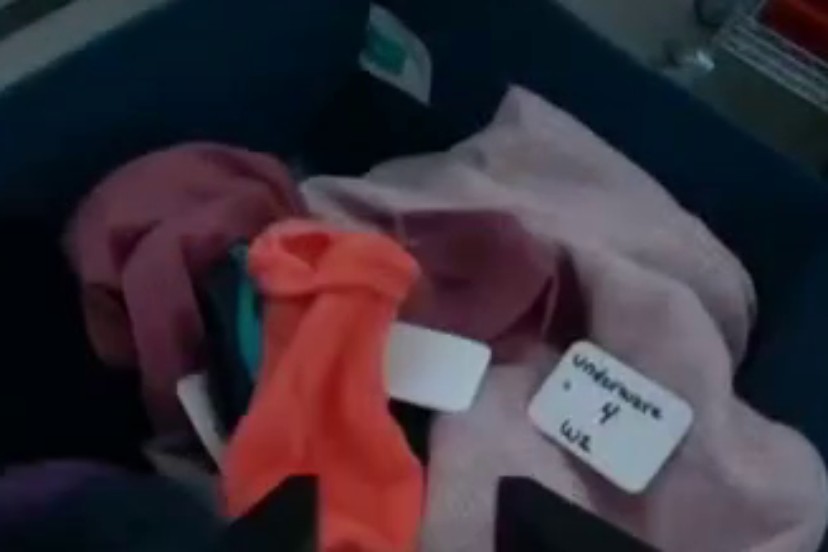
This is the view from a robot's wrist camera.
- Say the move that gets the fingers lined up with the pink garment at (196, 196).
- Left by 2 inches, then up by 1 inch.
- What's the straight-line gap from fingertip to the white tag at (608, 414)?
- 7 inches.
- How far does the hand have to reach forward to get level with the pink garment at (196, 196)?
- 8 inches.
